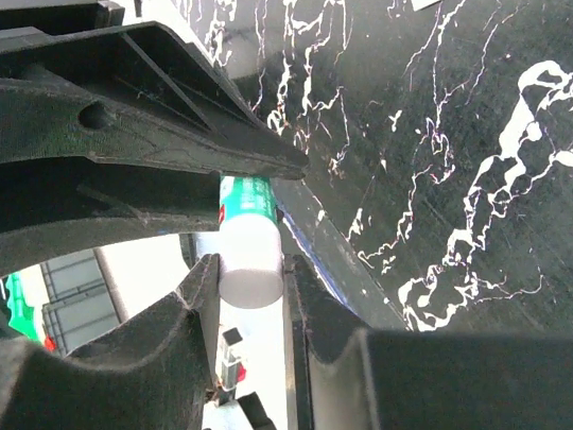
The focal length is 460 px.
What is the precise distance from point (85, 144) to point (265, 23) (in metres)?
0.302

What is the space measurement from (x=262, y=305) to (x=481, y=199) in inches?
6.37

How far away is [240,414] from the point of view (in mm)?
945

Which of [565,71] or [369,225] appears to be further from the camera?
[369,225]

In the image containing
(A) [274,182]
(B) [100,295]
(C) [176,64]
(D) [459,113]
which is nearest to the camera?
(C) [176,64]

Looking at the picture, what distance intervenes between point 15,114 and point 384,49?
0.727ft

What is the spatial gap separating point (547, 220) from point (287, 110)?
244 mm

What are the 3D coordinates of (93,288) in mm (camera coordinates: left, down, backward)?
(992, 376, -2348)

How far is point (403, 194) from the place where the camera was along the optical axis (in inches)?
11.97

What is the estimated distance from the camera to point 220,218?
15.3 centimetres

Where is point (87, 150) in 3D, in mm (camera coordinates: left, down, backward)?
(56, -18, -127)

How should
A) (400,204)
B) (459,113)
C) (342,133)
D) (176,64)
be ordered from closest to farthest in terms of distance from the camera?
(176,64) < (459,113) < (400,204) < (342,133)

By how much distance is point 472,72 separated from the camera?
226 millimetres

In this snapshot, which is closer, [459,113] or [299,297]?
[299,297]

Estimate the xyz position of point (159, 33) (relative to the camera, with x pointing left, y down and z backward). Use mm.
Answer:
(46, -66, -165)

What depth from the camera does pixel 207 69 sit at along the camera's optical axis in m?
0.172

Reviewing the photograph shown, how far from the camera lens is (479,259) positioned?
0.866 ft

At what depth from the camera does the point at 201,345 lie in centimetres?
10.2

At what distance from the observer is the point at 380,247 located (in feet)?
1.146

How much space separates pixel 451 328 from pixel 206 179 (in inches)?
8.23

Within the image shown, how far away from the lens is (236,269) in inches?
5.07

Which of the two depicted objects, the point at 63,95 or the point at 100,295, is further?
the point at 100,295

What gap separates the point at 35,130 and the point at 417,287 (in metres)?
0.272
